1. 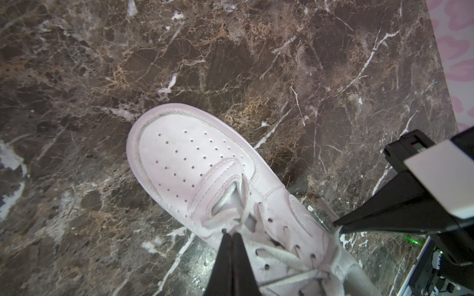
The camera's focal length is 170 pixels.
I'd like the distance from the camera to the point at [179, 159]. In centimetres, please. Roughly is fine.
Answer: Approximately 14 cm.
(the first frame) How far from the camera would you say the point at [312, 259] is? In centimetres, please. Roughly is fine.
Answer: Approximately 12 cm.
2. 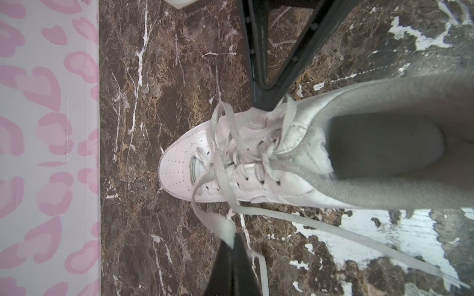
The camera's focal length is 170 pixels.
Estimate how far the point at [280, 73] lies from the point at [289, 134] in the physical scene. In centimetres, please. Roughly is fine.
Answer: Approximately 3 cm.
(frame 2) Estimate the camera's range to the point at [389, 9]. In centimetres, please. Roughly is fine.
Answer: Approximately 16 cm.
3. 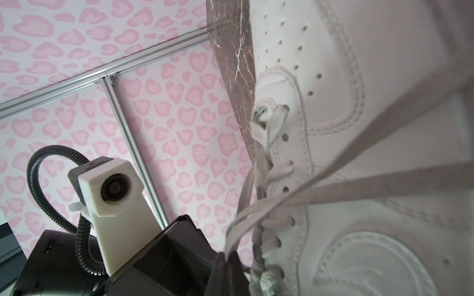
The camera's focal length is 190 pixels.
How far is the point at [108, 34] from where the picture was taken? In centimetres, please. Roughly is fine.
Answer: Approximately 52 cm.
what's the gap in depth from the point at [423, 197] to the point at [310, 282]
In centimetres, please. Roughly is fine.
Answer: Approximately 2 cm.
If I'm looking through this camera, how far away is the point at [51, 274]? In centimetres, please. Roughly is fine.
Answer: Approximately 15 cm.
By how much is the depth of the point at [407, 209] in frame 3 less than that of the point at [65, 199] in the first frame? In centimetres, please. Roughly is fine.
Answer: 8 cm.
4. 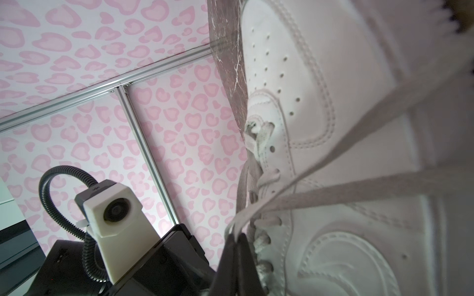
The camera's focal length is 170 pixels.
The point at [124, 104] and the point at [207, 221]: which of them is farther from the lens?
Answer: The point at [207, 221].
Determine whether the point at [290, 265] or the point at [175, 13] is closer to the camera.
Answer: The point at [290, 265].
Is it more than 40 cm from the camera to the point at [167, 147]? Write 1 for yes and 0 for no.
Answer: 1
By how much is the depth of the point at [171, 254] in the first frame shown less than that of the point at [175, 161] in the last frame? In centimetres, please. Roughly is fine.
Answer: 55 cm.
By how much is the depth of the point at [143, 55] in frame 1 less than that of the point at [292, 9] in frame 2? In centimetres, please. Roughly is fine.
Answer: 3 cm.
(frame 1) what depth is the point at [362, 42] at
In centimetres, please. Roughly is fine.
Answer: Approximately 28 cm.
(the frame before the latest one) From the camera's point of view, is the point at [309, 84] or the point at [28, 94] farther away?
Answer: The point at [28, 94].
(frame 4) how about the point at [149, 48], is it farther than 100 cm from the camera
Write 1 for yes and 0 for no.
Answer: 0
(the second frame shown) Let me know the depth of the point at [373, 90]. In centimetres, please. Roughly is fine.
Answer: Approximately 9 cm.
